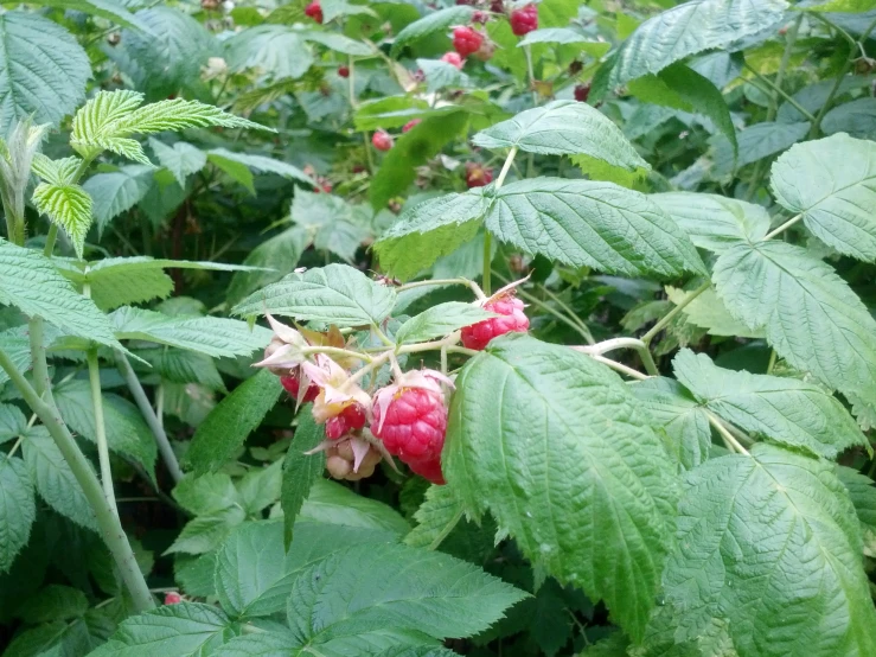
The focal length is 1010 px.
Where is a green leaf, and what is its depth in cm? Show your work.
Location: (563, 470)
Edge pixels: (483, 353), (653, 603)
Apparent size = √((653 - 483)² + (603 - 353)²) = 302 px
Actual size ≈ 6.2 cm
Depth = focal length · actual size / apparent size = 1010 · 6.2 / 302 = 20.7 cm
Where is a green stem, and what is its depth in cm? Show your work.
Location: (101, 428)
Edge pixels: (91, 348), (114, 512)
Apparent size = √((114 - 91)² + (512 - 348)²) = 166 px
Actual size ≈ 5.0 cm
Depth = focal length · actual size / apparent size = 1010 · 5.0 / 166 = 30.4 cm
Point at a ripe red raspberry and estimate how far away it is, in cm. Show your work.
Location: (413, 425)
Edge pixels: (410, 388), (415, 461)
Apparent size = √((415 - 410)² + (461 - 388)²) = 73 px
Actual size ≈ 1.6 cm
Depth = focal length · actual size / apparent size = 1010 · 1.6 / 73 = 22.1 cm
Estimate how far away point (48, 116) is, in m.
0.393
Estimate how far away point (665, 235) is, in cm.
25.6
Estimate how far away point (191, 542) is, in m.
0.383
